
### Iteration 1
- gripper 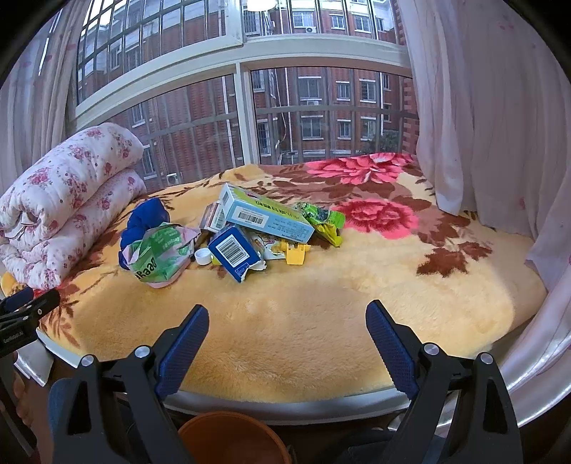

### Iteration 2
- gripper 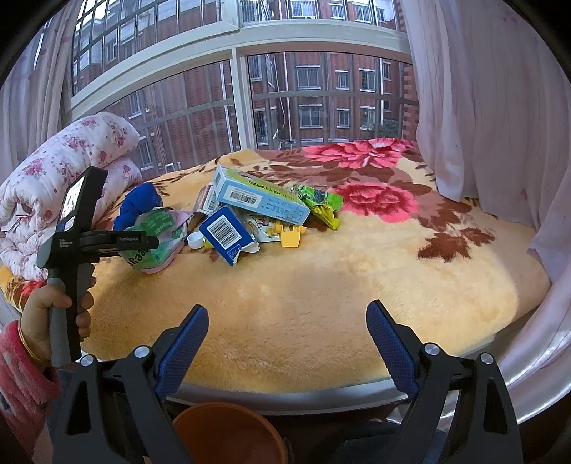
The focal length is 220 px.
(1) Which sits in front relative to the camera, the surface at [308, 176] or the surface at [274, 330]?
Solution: the surface at [274, 330]
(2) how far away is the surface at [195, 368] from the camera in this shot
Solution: 182 mm
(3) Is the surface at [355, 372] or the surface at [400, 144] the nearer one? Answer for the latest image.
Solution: the surface at [355, 372]
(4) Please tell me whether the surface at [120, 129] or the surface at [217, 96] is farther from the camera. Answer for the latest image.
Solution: the surface at [217, 96]
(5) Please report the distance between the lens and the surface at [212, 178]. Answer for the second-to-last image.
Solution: 708 mm
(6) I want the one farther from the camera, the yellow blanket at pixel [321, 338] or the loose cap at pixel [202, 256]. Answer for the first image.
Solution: the loose cap
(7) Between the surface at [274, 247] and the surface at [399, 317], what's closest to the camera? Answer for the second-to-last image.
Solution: the surface at [399, 317]
